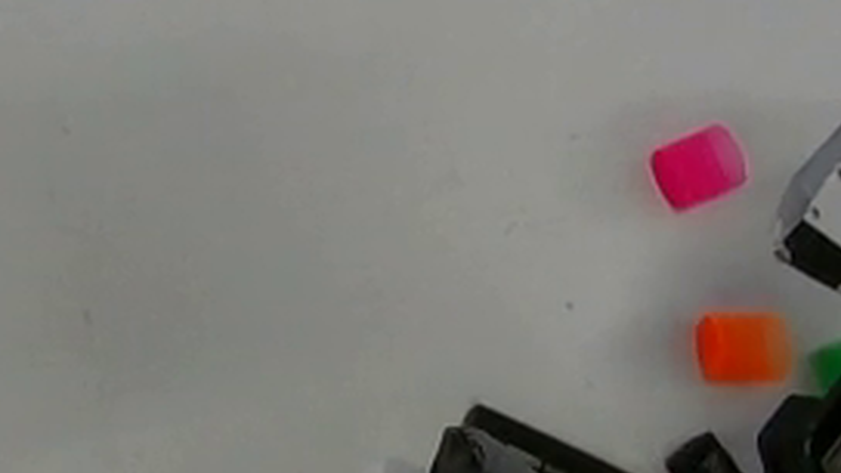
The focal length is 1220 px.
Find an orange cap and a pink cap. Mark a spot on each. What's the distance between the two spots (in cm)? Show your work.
Orange cap: at (743, 347), depth ≈ 46.2 cm
Pink cap: at (703, 162), depth ≈ 47.3 cm
Offset in the image plane ≈ 7.3 cm
Depth offset = 47.3 - 46.2 = 1.1 cm
Distance = √(offset in the image plane² + depth offset²) = √(7.3² + 1.1²) = 7.4 cm
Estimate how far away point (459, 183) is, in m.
0.455
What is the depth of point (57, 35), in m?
0.423
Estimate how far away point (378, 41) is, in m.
0.458
